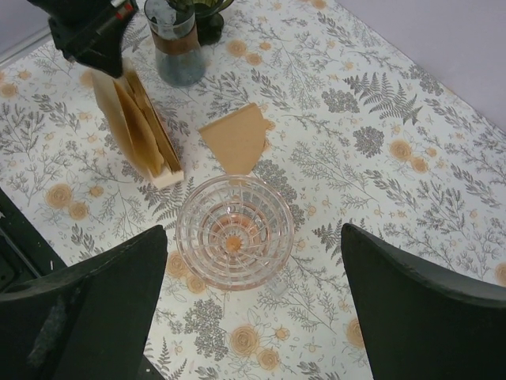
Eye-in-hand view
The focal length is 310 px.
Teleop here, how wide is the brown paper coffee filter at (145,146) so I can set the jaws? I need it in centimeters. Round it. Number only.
3
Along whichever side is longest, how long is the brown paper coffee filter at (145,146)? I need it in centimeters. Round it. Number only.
13
